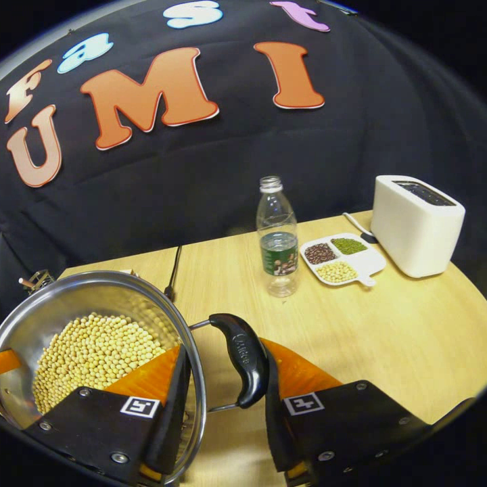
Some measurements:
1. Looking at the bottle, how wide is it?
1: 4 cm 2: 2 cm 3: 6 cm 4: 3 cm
3
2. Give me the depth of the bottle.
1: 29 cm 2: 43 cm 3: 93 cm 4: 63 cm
1
